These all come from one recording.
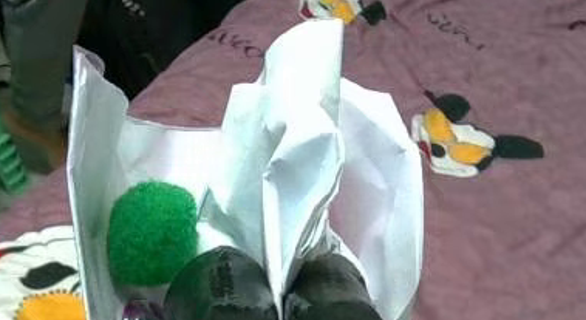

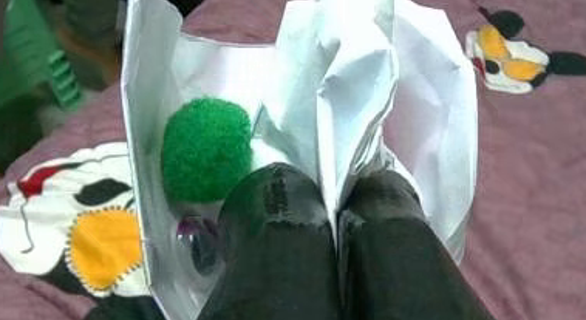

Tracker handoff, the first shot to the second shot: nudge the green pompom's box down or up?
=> up
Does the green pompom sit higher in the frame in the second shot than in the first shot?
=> yes
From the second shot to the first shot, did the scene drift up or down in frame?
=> down
